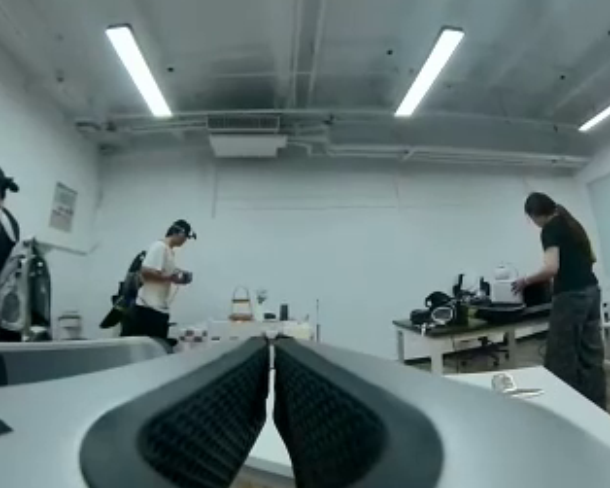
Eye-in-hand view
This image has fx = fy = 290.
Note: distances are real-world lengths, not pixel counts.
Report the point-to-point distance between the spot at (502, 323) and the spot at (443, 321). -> 1.2 feet
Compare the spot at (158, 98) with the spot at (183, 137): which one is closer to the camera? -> The spot at (158, 98)
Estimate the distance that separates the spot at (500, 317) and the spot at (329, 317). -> 7.0 feet
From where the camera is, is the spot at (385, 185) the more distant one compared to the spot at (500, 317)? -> Yep
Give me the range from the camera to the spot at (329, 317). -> 11.8 feet
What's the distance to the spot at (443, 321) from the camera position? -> 6.1 feet
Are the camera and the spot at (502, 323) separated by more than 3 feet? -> Yep
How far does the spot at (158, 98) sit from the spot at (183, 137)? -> 4.4 feet
